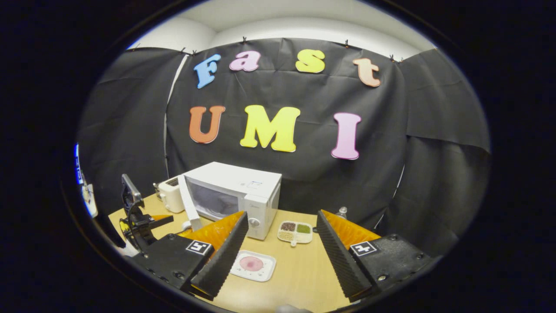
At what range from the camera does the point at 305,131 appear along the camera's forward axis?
2.618 feet

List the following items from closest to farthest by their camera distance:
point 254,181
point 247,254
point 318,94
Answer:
point 247,254 < point 254,181 < point 318,94

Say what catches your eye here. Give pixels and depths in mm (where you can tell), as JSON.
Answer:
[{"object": "white rectangular plate", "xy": [252, 264]}, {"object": "open door", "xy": [190, 204]}, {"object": "microwave", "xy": [236, 191], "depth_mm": 475}]

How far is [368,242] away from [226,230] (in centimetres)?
11.2

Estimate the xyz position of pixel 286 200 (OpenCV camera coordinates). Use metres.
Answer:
(0.038, 0.297, 0.870)

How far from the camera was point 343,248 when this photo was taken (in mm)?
68

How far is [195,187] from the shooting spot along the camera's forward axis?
571 mm

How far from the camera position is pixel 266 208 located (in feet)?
1.465

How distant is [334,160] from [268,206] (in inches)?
19.65

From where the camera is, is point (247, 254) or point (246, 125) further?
point (246, 125)

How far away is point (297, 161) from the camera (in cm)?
82.5

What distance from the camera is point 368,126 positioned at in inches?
27.27

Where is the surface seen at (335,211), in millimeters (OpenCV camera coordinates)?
(364, 385, 807)

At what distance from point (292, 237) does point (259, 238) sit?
141mm

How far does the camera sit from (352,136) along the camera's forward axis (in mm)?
727

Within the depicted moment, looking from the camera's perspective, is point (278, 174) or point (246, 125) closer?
point (278, 174)

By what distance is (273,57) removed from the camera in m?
0.749

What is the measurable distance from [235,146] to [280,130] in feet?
1.064
